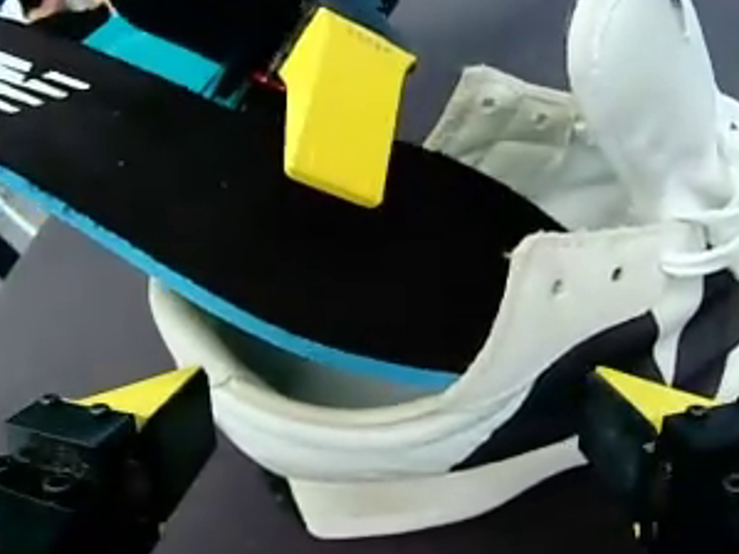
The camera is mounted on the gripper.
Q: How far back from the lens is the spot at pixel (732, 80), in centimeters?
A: 26.0 cm
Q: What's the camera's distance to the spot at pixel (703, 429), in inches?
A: 2.9 in
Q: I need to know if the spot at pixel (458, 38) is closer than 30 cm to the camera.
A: no
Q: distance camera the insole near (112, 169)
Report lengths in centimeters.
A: 10.5 cm
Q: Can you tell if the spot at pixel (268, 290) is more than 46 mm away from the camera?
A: yes
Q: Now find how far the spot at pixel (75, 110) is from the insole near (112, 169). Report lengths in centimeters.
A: 2.5 cm
